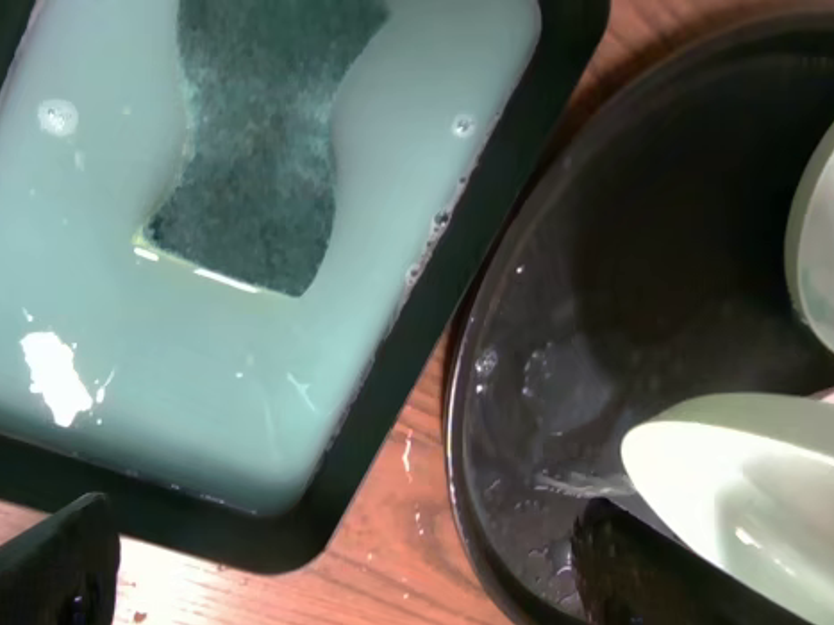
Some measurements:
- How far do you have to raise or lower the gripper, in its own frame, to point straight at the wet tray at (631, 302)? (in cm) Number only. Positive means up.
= -4.5
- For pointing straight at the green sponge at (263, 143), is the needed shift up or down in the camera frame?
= up
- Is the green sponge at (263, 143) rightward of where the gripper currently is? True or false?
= false
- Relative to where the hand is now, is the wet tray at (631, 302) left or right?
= right
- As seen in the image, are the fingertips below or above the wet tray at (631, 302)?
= below
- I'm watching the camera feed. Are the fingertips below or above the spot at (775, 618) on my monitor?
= above
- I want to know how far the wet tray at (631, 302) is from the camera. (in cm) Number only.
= 28.7
